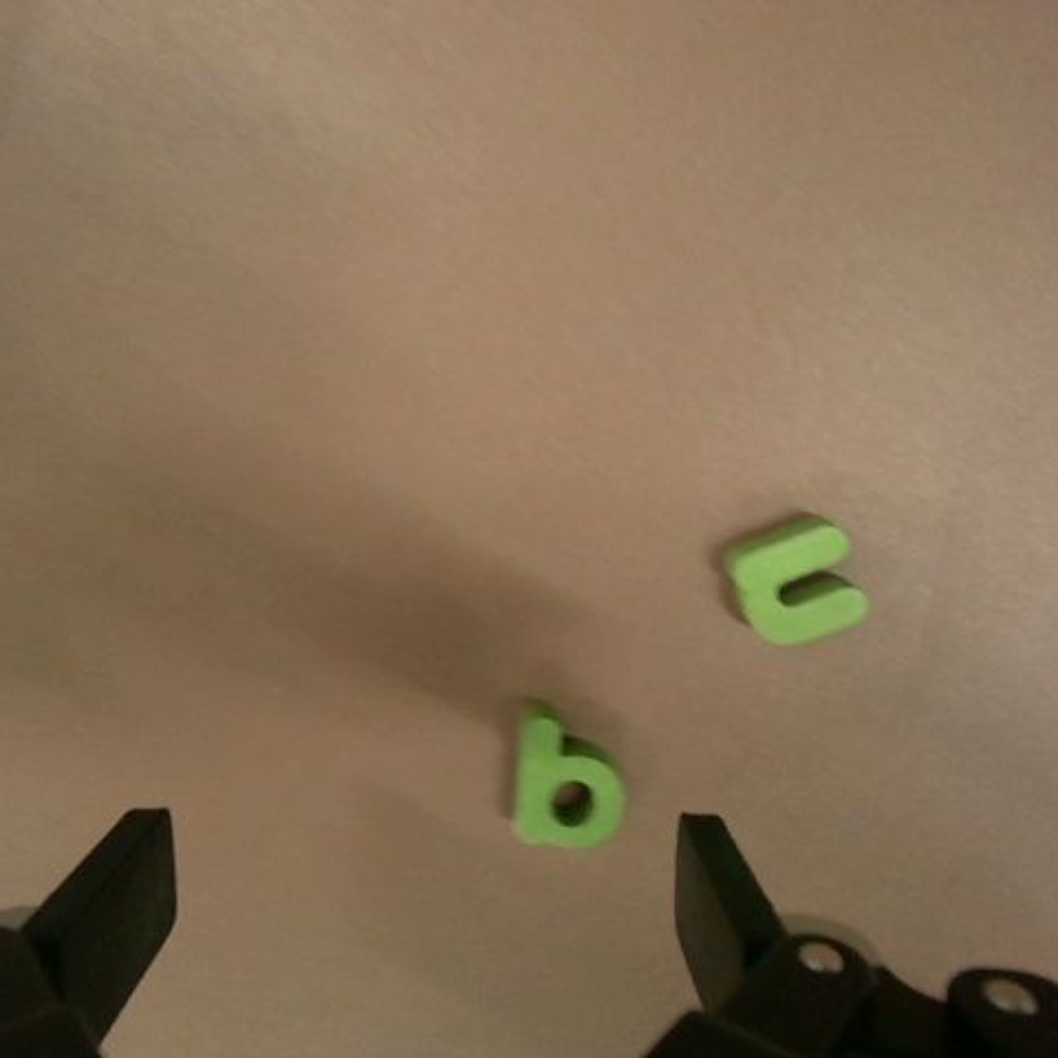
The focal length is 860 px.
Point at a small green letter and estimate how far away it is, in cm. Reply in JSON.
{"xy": [556, 761], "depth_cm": 19.0}
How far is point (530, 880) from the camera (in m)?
0.208
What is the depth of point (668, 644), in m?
0.191
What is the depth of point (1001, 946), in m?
0.208
